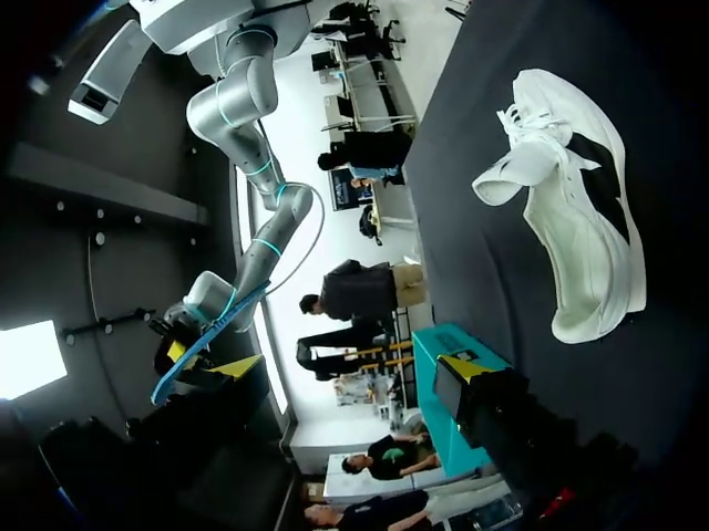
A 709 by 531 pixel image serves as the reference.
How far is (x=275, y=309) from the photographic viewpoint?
3361 mm

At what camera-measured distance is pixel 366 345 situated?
2440mm

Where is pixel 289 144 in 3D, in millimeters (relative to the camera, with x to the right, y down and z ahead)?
(-994, -2001, 3214)

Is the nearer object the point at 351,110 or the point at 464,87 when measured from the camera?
the point at 464,87

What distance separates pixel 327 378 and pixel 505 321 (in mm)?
2628

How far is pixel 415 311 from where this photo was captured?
10.739 ft

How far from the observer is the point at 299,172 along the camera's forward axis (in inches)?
127.30

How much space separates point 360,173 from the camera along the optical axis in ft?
6.891

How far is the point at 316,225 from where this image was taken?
3.273 meters

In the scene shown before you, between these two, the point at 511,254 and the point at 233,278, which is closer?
the point at 511,254

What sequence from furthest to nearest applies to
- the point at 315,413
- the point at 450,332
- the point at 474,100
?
the point at 315,413, the point at 450,332, the point at 474,100

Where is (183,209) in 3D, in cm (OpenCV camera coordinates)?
(-204.4, -74.2, 221.5)

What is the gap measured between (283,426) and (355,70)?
20.274ft

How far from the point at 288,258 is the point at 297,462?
3342 millimetres

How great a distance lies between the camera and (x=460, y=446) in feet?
1.185

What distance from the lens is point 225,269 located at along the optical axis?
9.638 ft

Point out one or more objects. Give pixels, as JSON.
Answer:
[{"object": "white shoe", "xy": [569, 199]}]

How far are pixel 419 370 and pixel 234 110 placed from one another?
879 millimetres
